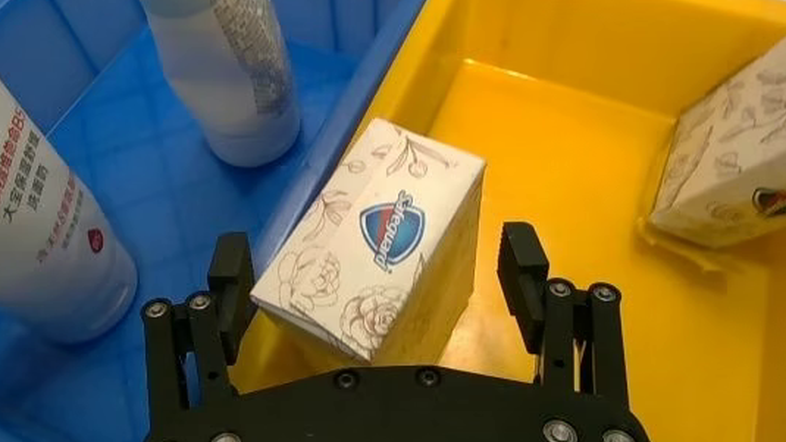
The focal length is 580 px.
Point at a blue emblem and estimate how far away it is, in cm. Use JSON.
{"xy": [373, 235], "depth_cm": 12.9}
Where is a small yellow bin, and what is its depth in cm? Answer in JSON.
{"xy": [586, 43], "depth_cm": 26.4}
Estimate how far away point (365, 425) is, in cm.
11.0
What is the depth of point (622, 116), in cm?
28.2
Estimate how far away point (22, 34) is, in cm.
25.1
